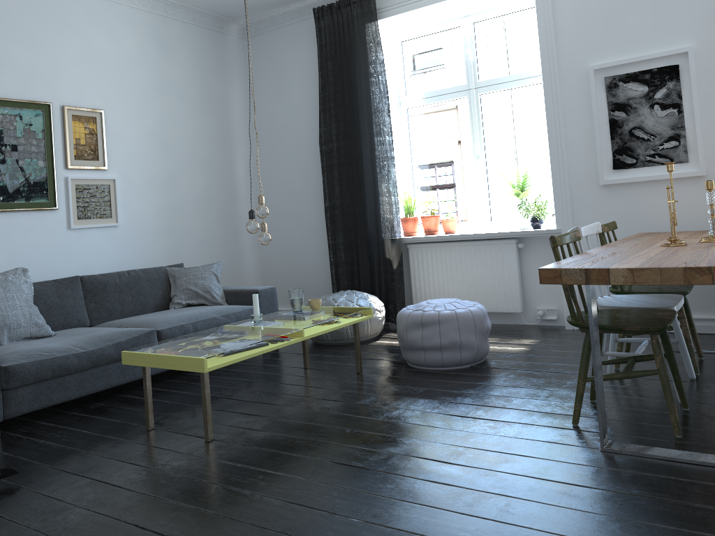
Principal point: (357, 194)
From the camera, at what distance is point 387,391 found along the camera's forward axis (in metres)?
3.41

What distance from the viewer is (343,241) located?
568 cm

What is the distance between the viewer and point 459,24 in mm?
5696

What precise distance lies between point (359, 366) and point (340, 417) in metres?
0.84

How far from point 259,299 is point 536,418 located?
2.53 m

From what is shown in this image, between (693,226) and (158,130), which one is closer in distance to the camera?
(693,226)

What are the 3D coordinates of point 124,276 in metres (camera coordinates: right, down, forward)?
(-1.77, 0.62, 4.68)

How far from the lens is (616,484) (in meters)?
2.08

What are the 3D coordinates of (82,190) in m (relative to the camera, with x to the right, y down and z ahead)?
(-2.18, -0.04, 4.86)

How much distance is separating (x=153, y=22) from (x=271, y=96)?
135 cm

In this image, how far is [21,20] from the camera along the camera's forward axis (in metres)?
4.58

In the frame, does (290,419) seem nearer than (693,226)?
Yes

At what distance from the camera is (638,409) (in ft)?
9.19

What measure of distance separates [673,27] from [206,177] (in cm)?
415

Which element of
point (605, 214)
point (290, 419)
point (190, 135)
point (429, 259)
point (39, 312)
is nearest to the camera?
point (290, 419)

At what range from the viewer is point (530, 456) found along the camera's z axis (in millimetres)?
2373

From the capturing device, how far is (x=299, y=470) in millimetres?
2407

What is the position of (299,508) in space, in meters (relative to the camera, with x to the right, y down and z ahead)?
(-0.20, 1.07, 2.09)

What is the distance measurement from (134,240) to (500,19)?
3.73m

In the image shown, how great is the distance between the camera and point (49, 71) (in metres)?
4.73

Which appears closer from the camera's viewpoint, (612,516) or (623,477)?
(612,516)

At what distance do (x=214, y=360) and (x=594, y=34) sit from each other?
3563 millimetres

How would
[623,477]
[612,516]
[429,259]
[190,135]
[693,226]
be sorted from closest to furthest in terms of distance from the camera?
[612,516] < [623,477] < [693,226] < [429,259] < [190,135]
